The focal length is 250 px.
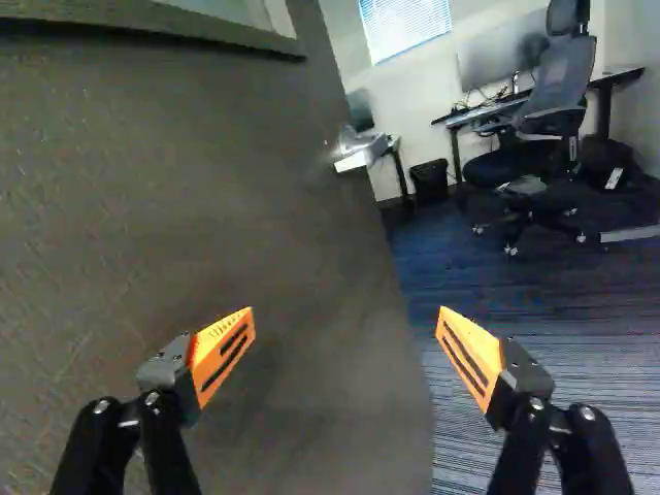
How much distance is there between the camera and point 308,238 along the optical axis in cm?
32.9

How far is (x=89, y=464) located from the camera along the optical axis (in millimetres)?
79

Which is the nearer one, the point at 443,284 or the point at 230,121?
the point at 230,121

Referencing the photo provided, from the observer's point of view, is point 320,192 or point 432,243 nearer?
point 320,192

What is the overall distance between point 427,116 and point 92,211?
2.799 metres

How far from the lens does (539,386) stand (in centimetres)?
10.8

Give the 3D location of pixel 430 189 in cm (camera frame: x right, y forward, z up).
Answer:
(94.5, 255.1, 70.3)

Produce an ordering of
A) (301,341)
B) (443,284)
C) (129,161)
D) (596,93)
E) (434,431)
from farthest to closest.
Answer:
(596,93)
(443,284)
(434,431)
(301,341)
(129,161)

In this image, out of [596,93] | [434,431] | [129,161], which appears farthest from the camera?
[596,93]

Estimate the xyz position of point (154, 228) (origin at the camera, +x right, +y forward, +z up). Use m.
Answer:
(-0.128, 0.169, 0.020)

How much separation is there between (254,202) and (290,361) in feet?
0.581

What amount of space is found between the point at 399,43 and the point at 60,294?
2806 millimetres

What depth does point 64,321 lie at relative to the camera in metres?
0.125

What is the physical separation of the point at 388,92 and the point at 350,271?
8.431ft

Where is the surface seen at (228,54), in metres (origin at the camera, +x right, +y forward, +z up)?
(-0.109, 0.239, 0.200)

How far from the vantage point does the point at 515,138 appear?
1.566 m

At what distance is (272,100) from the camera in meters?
0.293

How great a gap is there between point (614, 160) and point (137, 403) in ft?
8.918

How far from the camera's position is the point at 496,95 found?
2091 mm

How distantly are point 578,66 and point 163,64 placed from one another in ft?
5.904

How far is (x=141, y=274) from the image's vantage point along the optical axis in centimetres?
15.9

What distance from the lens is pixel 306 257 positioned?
0.321 meters

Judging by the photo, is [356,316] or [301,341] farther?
[356,316]
